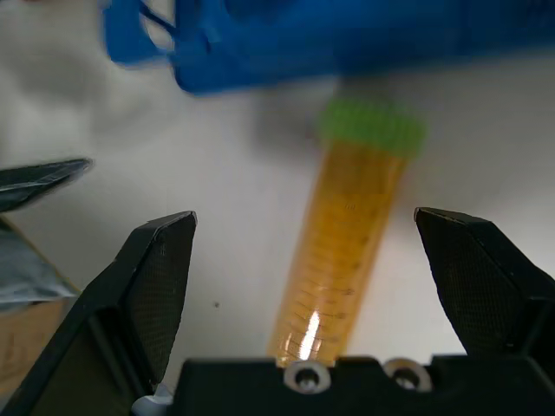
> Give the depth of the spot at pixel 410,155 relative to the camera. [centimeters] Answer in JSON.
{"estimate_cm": 12}
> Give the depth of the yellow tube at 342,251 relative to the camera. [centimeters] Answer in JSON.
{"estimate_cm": 12}
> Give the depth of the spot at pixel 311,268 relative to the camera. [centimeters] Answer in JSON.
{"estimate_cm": 12}
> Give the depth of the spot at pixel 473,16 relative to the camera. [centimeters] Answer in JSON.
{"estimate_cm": 10}
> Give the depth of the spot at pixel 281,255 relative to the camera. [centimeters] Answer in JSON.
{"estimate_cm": 15}
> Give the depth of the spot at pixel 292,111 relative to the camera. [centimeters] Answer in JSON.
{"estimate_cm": 14}
